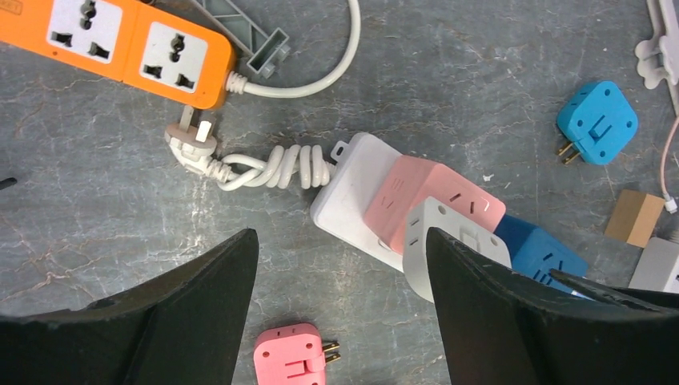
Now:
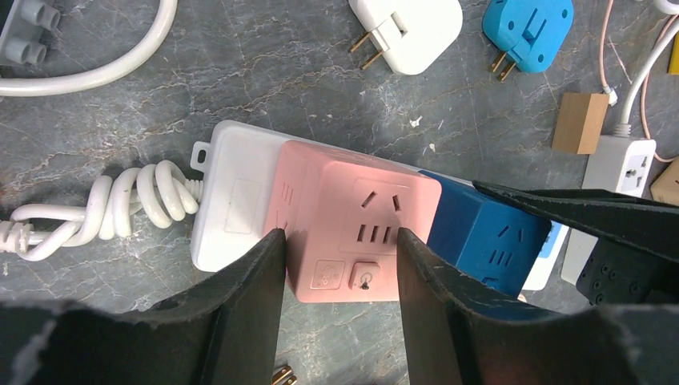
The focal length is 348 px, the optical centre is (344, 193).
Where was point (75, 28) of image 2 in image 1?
[291, 63]
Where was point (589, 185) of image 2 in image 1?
[638, 282]
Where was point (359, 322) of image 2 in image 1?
[402, 329]
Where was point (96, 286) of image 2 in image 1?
[237, 225]
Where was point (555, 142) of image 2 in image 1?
[608, 229]
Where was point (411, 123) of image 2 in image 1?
[484, 178]
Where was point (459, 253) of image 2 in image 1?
hidden
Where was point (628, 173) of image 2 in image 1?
[678, 277]
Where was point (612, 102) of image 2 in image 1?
[672, 209]
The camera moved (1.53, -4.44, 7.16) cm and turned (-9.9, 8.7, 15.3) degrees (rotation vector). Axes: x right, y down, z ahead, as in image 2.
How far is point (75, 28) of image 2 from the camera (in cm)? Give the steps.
In image 1: (291, 63)
Lens distortion: small
Corrected for the turn = (291, 63) rotated by (9.9, -8.7, -15.3) degrees = (183, 11)
Shift in x = 183 - 75 = 108 px
Pixels from centre = 183 - 344 = -161 px
Depth = (focal length · move right - pixels from centre · move ahead) / shift = (348 · 1.53 - (-161) · 7.16) / 108 = (532.44 - (-1152.76)) / 108 = 1685.2 / 108 = 15.6 cm
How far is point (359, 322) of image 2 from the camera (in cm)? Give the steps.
In image 1: (402, 329)
Lens distortion: small
Corrected for the turn = (402, 329) rotated by (9.9, -8.7, -15.3) degrees = (372, 250)
Shift in y = 250 - 322 = -72 px
Pixels from centre = 250 - 193 = 57 px
Depth = (focal length · move down - pixels from centre · move ahead) / shift = (348 · (-4.44) - 57 · 7.16) / (-72) = (-1545.12 - 408.12) / (-72) = -1953.24 / (-72) = 27.1 cm
